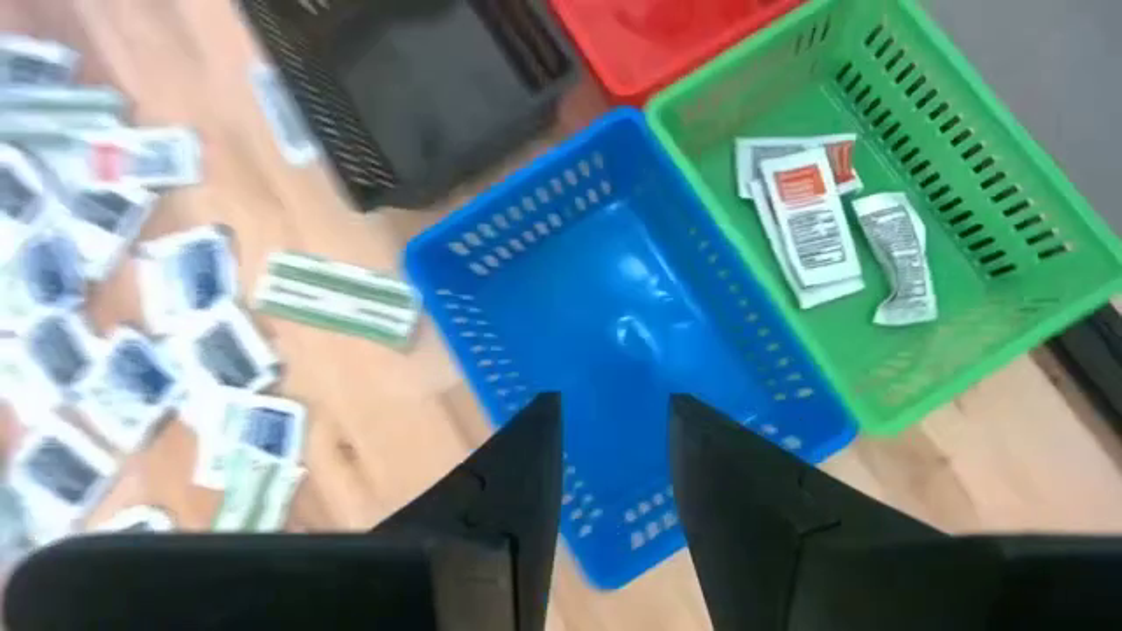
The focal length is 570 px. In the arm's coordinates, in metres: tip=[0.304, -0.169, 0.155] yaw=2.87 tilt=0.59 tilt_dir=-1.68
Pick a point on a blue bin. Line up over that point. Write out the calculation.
Blue bin: pixel (612, 316)
Going straight down, the gripper lands at: (620, 431)
Offset right in the image ≈ -0.002 m
Offset up in the image ≈ 0.053 m
Image right, in the arm's axes = (cos(yaw), sin(yaw)) = (cos(2.87), sin(2.87)) = (-0.963, 0.268)
Image up, in the arm's axes = (-sin(yaw), cos(yaw)) = (-0.268, -0.963)
Move = offset right × image right + offset up × image up = -0.002 × (-0.963, 0.268) + 0.053 × (-0.268, -0.963) = (-0.012, -0.052) m
Goal = tip + move = (0.304, -0.169) + (-0.012, -0.052) = (0.292, -0.221) m
Length of the move = √((-0.012)² + (-0.052)²) = 0.053 m
Lined up to begin with (within 0.02 m)? 0.053 ≥ 0.02, so no
